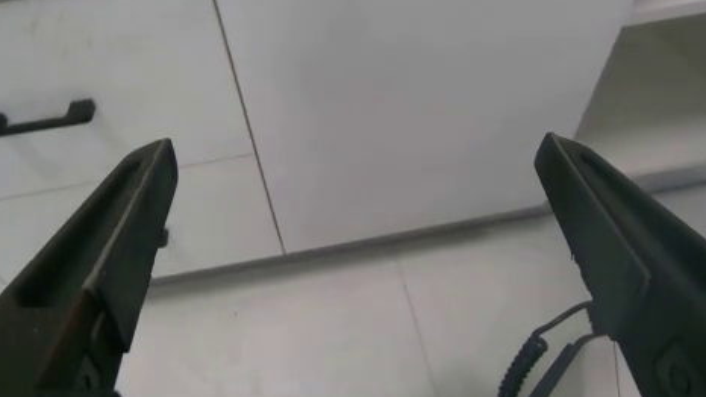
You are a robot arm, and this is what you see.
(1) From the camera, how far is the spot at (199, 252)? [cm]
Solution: approximately 65.4cm
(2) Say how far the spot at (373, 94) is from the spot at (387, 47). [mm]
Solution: approximately 56mm
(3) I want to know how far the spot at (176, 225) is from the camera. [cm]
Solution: approximately 59.9cm
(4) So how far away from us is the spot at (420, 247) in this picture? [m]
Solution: approximately 0.824m
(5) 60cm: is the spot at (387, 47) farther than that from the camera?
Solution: nope
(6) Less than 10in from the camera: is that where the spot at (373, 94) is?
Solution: nope
